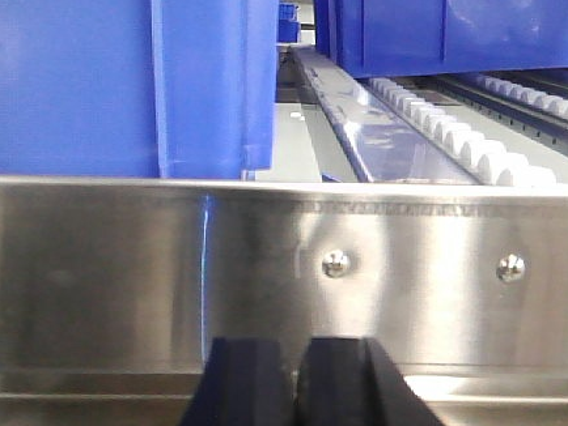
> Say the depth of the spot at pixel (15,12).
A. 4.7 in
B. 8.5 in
B. 8.5 in
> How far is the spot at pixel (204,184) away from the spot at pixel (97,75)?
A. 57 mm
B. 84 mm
A. 57 mm
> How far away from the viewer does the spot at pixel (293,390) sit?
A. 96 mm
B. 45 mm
A. 96 mm
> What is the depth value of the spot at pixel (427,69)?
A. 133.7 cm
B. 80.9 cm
B. 80.9 cm
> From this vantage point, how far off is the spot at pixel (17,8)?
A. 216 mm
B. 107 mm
A. 216 mm
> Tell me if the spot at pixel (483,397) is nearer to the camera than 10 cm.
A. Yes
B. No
B. No
